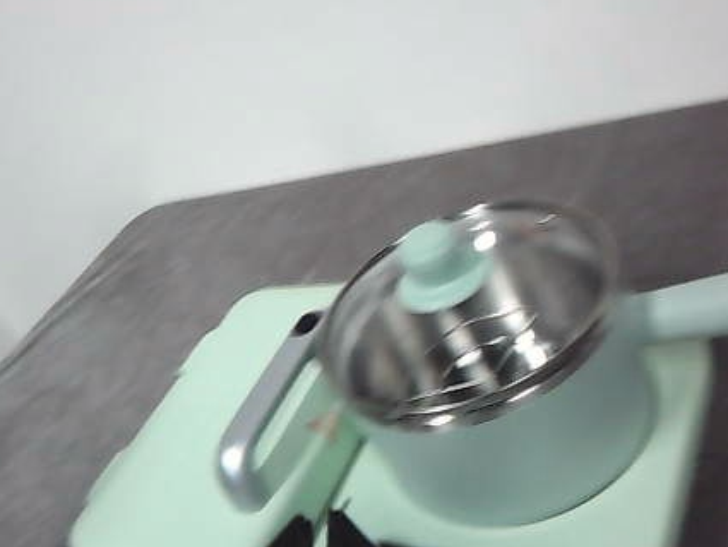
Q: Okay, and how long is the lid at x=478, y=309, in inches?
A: 6.0 in
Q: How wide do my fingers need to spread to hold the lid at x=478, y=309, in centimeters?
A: 9.7 cm
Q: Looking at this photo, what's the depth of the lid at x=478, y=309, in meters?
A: 0.388 m
